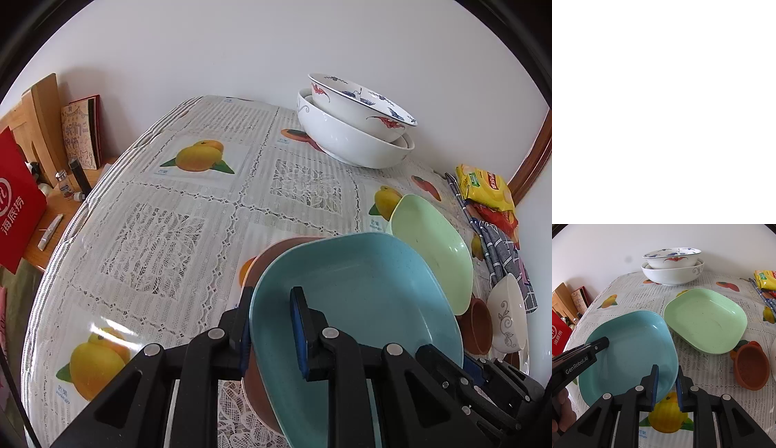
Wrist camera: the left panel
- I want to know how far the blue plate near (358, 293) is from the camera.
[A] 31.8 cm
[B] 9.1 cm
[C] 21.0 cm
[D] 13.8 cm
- D
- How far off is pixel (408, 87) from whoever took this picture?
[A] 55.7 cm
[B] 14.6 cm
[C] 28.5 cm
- C
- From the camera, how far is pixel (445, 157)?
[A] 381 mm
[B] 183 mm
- A
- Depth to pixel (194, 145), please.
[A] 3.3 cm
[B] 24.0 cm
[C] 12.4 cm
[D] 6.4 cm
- B
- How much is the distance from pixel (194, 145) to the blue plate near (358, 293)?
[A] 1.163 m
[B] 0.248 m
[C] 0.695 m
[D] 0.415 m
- B
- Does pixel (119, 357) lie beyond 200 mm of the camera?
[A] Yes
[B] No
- B
